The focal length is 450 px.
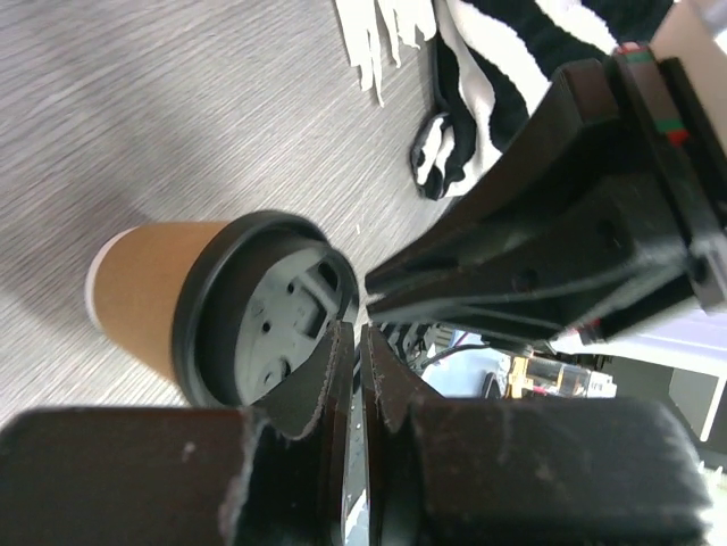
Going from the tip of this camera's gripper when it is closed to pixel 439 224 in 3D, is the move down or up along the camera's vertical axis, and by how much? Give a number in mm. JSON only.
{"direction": "up", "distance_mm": 38}

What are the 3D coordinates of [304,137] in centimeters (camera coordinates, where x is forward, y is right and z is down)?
(31.0, -4.2, -9.6)

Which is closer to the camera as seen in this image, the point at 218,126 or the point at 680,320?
the point at 218,126

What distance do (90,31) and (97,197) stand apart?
0.07 metres

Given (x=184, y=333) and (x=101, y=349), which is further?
(x=101, y=349)

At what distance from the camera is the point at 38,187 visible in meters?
0.18

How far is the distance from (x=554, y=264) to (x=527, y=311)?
0.05 m

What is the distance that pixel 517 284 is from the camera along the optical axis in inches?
5.63

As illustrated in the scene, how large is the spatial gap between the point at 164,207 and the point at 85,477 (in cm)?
22.1

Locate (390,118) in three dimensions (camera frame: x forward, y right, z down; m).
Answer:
(0.401, 0.023, -0.141)

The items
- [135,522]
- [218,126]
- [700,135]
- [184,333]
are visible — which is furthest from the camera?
[218,126]

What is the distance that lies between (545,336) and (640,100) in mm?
99

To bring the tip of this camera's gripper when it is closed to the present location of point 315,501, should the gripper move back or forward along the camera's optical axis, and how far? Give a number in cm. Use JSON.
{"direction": "back", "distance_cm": 9.0}

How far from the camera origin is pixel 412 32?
1.244 feet

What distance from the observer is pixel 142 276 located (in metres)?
0.17

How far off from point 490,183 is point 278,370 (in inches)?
4.04

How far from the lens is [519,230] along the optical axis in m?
0.17

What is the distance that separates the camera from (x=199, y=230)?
16.8cm

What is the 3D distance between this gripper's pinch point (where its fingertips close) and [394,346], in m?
0.34

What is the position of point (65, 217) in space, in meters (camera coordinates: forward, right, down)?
(0.190, -0.129, -0.025)

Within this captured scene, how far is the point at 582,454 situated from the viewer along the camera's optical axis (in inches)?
1.24

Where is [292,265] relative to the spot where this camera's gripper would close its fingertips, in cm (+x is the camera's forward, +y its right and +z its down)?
(0.9, -2.2, -2.2)

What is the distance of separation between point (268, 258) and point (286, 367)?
46mm

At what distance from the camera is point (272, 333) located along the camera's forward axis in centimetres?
15.9

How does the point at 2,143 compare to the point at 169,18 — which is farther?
the point at 169,18

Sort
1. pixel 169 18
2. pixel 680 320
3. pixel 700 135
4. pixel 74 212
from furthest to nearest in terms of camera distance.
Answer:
pixel 680 320
pixel 169 18
pixel 74 212
pixel 700 135

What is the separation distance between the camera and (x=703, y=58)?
0.11 m
